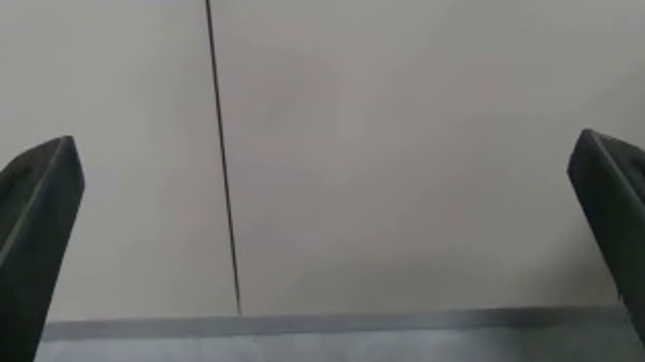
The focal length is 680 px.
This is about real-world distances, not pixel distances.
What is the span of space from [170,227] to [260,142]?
12.6cm

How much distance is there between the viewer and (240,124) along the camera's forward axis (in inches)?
20.96

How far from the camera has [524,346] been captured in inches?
32.37

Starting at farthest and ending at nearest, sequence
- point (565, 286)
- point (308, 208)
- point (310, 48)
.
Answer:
point (565, 286) > point (308, 208) > point (310, 48)

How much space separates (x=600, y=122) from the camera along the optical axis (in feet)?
1.88

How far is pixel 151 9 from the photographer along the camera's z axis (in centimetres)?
45.6

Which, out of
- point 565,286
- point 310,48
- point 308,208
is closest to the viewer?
point 310,48

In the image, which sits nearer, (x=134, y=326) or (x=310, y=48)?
(x=310, y=48)

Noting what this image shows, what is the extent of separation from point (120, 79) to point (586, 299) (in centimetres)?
54.4

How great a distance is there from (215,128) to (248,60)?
68mm

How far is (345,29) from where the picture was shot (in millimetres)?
486

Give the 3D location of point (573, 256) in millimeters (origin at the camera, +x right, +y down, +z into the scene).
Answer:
(252, 76, 693)

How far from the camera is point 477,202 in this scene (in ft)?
2.05

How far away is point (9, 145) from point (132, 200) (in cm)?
11.1

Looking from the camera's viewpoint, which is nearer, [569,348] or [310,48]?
[310,48]

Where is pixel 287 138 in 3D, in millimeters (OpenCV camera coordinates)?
(-30, -35, 549)

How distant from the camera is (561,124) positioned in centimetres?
57.0

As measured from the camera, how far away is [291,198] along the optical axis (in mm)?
595

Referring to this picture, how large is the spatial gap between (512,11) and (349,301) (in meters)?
0.35

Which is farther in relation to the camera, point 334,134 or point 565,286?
point 565,286

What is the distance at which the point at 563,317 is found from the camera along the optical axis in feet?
2.75

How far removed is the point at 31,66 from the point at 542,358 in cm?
65.0

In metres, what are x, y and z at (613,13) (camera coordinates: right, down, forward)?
(0.210, -0.122, 0.501)
